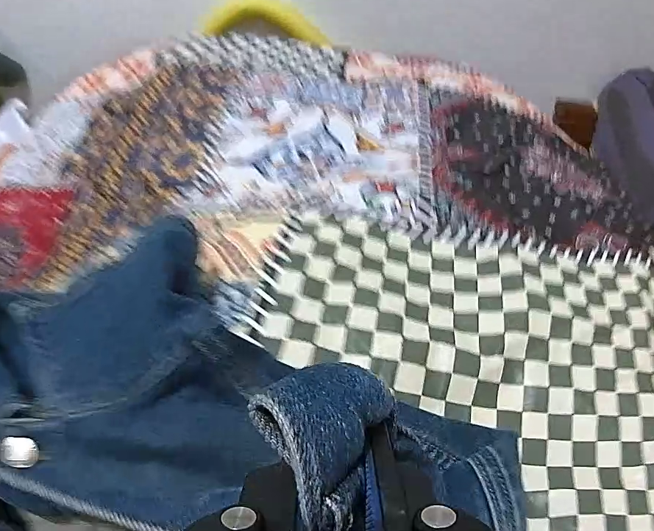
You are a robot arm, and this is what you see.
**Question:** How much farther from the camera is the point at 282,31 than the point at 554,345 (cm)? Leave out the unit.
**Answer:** 90.0

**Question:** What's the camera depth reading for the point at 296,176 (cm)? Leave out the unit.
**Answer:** 38.3

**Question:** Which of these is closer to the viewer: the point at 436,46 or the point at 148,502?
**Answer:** point at 148,502

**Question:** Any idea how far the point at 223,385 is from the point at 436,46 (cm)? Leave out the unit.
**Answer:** 123.6

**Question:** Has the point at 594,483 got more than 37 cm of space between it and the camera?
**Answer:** no

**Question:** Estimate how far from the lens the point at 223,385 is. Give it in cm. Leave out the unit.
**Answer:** 19.1

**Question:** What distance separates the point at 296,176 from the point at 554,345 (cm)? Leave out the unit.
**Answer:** 24.7

